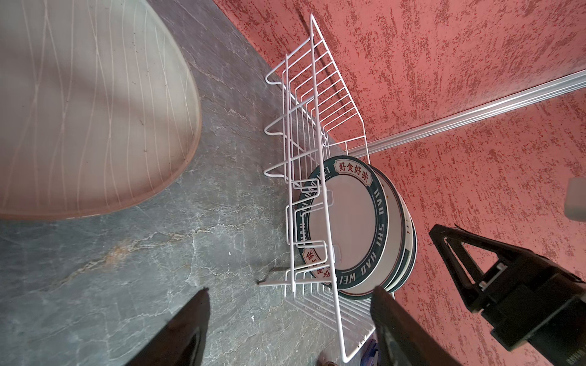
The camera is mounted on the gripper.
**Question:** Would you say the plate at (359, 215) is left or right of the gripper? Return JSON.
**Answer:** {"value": "right"}

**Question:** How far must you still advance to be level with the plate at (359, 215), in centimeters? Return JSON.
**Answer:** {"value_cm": 17.2}

